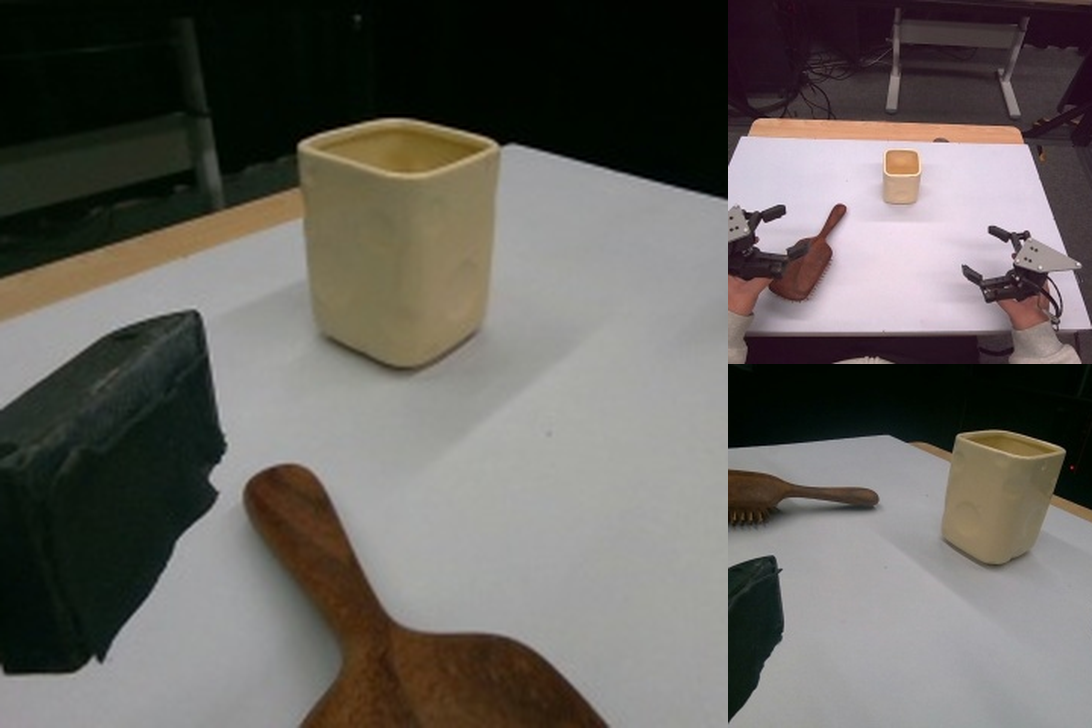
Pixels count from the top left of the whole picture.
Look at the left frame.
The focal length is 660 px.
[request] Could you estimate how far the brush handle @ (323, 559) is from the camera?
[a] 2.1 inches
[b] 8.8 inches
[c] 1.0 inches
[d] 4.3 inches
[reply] b
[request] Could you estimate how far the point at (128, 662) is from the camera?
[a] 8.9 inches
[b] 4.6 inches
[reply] a
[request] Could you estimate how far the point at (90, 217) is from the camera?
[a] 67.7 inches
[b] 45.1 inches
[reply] a
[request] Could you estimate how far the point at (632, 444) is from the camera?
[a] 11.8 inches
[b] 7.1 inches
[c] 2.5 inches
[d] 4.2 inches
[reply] a
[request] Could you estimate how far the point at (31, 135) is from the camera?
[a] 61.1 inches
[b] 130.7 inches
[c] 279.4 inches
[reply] a
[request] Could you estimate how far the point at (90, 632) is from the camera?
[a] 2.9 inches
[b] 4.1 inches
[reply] a
